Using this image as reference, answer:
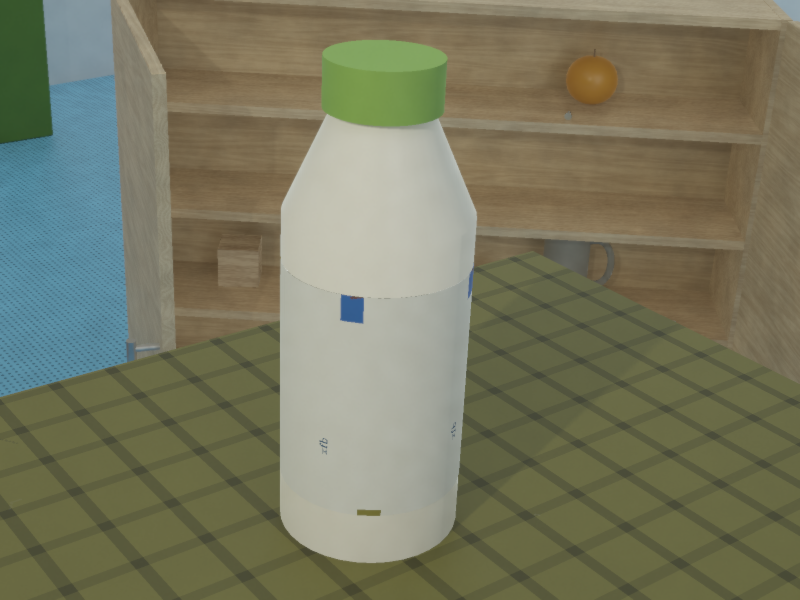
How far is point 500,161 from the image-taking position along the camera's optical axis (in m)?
1.834

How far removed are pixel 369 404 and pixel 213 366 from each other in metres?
0.128

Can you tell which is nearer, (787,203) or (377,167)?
(377,167)

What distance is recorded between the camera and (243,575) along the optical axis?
0.334 meters

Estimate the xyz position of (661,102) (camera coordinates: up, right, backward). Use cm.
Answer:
(26.9, 35.6, -174.9)

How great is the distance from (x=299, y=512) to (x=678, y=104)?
1.492 meters

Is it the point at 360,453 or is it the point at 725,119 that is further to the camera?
the point at 725,119

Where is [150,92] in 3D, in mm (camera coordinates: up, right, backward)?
(203, -244, -1259)

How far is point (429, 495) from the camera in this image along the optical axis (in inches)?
13.35

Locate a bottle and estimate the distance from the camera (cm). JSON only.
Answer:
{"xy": [375, 311], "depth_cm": 31.0}

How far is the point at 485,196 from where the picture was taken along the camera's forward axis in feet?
5.934

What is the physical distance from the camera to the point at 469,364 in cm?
44.5

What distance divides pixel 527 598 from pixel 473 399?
0.338 ft

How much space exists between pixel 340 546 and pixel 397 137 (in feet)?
0.364

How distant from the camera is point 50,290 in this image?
252.4 cm

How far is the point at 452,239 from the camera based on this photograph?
1.018ft

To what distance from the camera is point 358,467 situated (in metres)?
0.329

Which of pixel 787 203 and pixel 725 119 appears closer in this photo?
pixel 787 203
